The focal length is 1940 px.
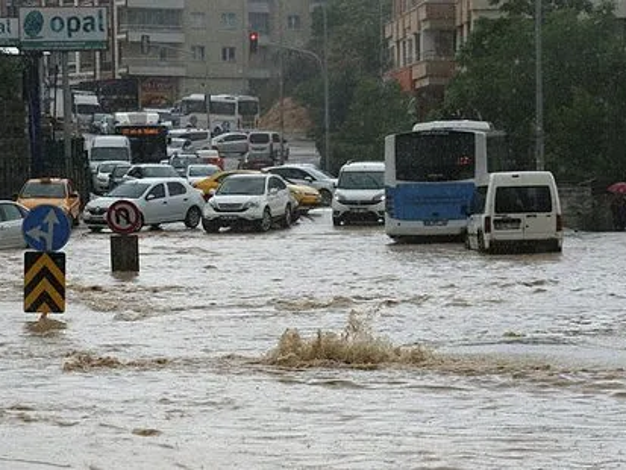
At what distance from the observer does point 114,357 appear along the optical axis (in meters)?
19.6

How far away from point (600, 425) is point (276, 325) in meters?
9.82

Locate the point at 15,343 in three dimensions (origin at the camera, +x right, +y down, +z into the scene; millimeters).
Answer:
(-3281, 1197, 21325)

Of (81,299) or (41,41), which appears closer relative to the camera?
(81,299)

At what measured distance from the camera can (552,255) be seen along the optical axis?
126 ft

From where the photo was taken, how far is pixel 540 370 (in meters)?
17.8

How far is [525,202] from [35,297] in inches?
667

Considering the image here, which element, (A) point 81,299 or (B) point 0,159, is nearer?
(A) point 81,299

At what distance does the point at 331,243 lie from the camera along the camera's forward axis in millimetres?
44763

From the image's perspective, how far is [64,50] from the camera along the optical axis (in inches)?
2810

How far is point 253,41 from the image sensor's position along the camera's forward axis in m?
69.7

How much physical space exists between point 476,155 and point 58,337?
24.3 metres

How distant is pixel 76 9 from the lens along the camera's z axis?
70.4m

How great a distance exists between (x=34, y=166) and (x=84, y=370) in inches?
2079

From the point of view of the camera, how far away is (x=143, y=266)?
3648cm

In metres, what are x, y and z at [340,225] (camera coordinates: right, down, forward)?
(0.77, -0.28, 54.58)

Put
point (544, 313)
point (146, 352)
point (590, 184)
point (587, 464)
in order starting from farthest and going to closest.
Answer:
point (590, 184), point (544, 313), point (146, 352), point (587, 464)

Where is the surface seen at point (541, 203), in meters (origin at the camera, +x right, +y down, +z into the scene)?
(4.55, -0.62, 38.52)

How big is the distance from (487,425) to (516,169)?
51502 millimetres

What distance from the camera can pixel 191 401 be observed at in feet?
52.0

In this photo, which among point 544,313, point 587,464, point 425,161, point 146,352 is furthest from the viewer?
point 425,161

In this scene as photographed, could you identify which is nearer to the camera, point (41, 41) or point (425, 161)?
point (425, 161)

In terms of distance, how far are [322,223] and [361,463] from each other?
146 feet
